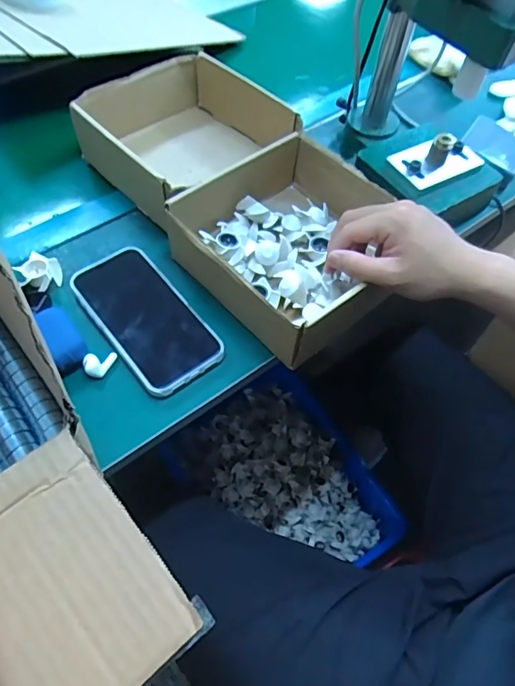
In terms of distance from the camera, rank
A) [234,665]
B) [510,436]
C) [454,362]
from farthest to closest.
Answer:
[454,362]
[510,436]
[234,665]

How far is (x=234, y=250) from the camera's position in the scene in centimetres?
49.0

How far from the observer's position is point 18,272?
19.20 inches

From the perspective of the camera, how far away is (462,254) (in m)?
0.411

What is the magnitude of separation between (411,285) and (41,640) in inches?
13.99

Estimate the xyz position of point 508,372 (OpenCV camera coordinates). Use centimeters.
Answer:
(33.2, 3.9, 63.6)

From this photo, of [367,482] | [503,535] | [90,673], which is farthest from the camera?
[367,482]

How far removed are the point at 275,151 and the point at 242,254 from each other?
131mm

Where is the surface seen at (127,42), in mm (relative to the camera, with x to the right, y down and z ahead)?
(-272, -629, 1005)

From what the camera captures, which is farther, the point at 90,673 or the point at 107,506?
the point at 107,506

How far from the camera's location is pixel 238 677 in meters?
0.443

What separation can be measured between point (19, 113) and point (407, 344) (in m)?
0.638

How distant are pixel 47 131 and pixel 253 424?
690 mm

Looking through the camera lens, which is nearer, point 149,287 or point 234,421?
point 149,287

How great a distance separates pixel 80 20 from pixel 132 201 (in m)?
0.692

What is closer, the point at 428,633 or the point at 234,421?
the point at 428,633

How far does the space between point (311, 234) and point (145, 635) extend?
0.402 metres

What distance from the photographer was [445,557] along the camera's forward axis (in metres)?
0.524

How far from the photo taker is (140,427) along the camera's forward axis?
0.423m

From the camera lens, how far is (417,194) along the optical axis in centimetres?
52.9

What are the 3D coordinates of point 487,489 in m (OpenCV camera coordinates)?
(0.262, 0.167, 0.549)

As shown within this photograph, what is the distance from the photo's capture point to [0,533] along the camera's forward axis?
270 mm

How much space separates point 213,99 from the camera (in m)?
0.646
